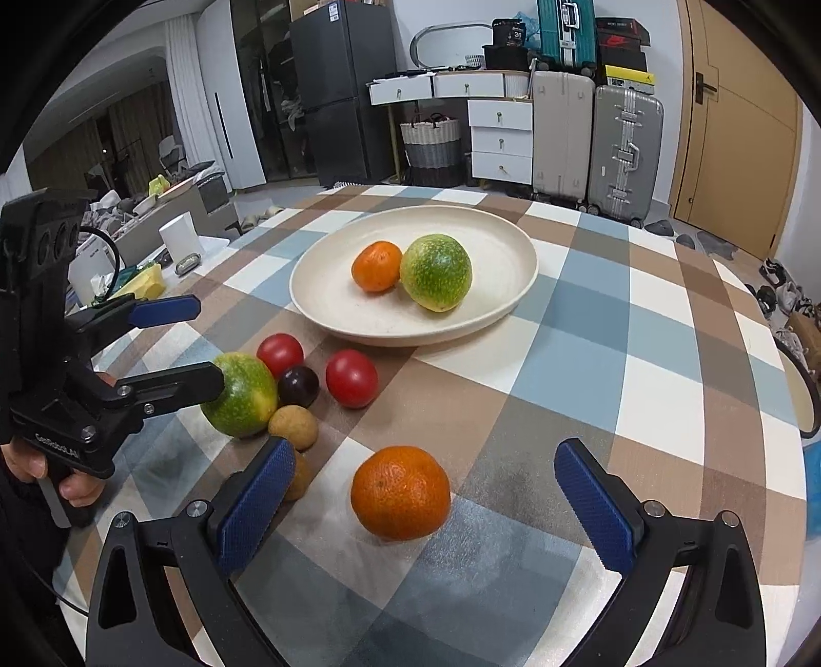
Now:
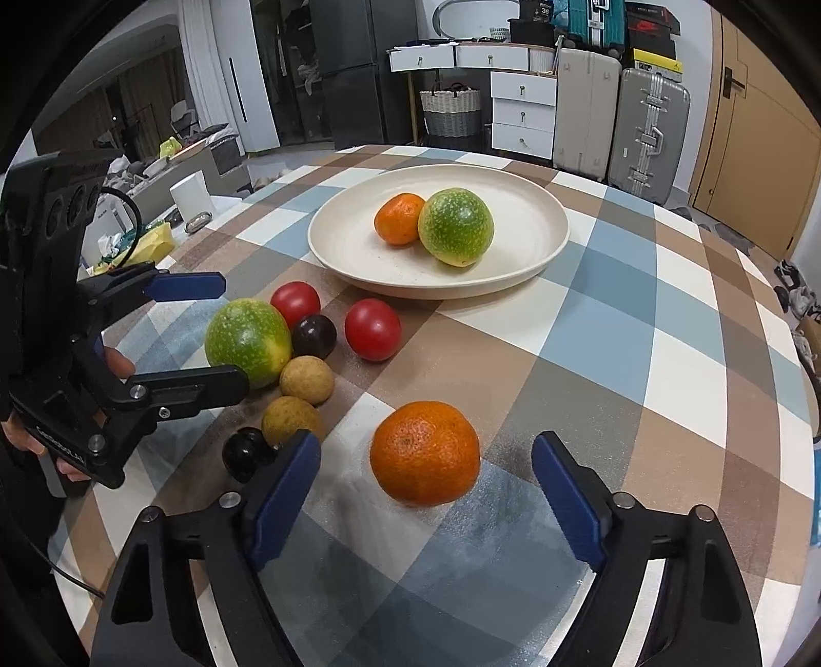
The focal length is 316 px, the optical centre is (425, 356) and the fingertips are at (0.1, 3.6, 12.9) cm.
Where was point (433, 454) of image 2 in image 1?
[404, 495]
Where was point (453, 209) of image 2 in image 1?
[433, 254]
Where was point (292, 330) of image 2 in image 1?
[277, 381]
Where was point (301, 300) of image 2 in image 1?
[285, 352]
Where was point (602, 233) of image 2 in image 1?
[574, 262]
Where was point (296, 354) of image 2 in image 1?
[282, 404]
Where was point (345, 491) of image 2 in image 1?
[331, 528]
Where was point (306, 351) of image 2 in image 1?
[290, 401]
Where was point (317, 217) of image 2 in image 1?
[299, 265]
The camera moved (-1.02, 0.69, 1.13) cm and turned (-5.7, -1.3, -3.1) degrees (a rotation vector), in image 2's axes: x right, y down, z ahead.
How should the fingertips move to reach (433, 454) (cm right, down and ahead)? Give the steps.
Same point in image 1: (404, 495)
Lens distortion: too large to triangulate
Depth ≈ 9.8 cm
Right of the camera ≈ 0.3 cm
Down from the camera ≈ 3.2 cm
Offset = (right, down, depth) - fingertips = (0.3, 3.2, 9.8) - (0.1, 3.6, 12.9) = (0.2, -0.4, -3.1) cm
Between the fingers? maybe
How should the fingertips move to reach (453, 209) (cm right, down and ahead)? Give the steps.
Same point in image 1: (433, 254)
Lens distortion: too large to triangulate
Depth ≈ 17.0 cm
Right of the camera ≈ 1.6 cm
Down from the camera ≈ -8.6 cm
Offset = (right, down, depth) - fingertips = (1.6, -8.6, 17.0) - (0.1, 3.6, 12.9) = (1.5, -12.2, 4.1) cm
Between the fingers? no
